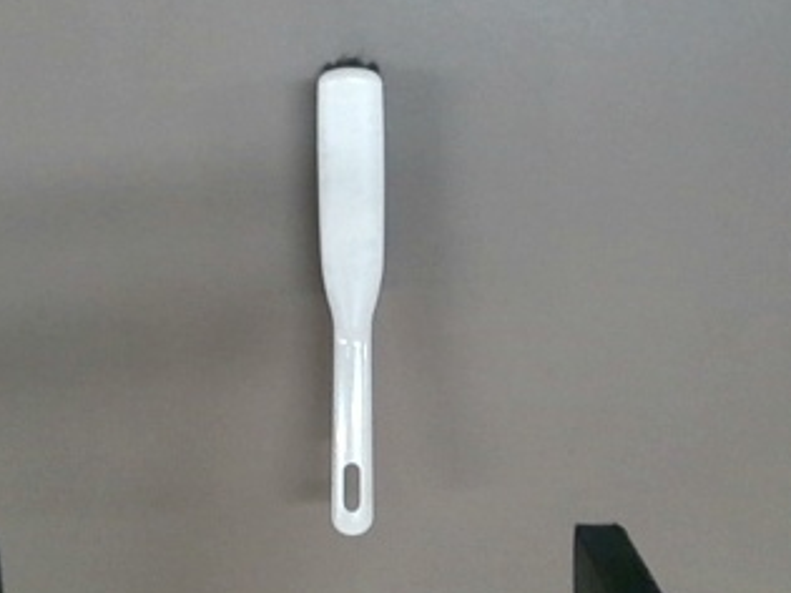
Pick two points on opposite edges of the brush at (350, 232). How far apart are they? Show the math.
Physical span ≈ 27.8 cm
Edge pixels: (350, 64), (350, 536)
Span in pixels = 536 - 64 = 472 px
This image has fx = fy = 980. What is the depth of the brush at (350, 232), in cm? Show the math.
Distance = focal length × physical span / span in pixels = 980 × 27.8 / 472 = 57.7 cm
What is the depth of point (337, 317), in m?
0.590
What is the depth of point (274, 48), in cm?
60.6
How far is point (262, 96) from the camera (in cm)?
61.2
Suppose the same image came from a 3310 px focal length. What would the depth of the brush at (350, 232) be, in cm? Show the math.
Distance = focal length × physical span / span in pixels = 3310 × 27.8 / 472 = 195.0 cm
